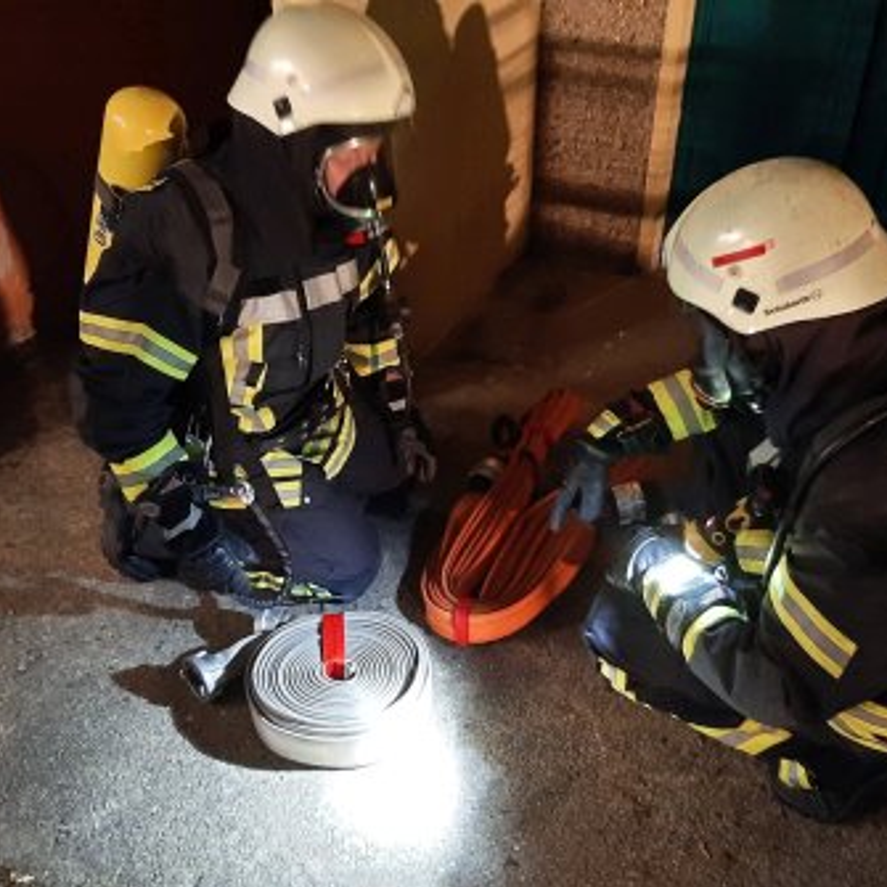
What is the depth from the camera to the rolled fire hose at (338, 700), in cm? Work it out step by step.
Opposite edges: (245, 689), (431, 689)
Physical span across the line of sight ≈ 36.2 cm
Span in the image = 431 - 245 = 186 px
Focal length ≈ 990 px
Depth = focal length · physical span / span in the image = 990 · 36.2 / 186 = 192.7 cm
